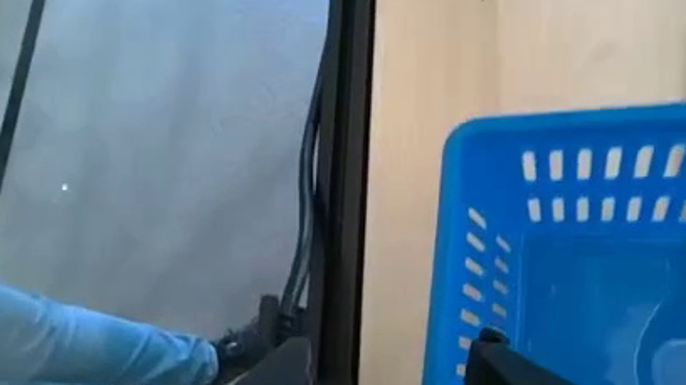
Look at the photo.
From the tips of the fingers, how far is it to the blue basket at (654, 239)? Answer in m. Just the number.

0.109

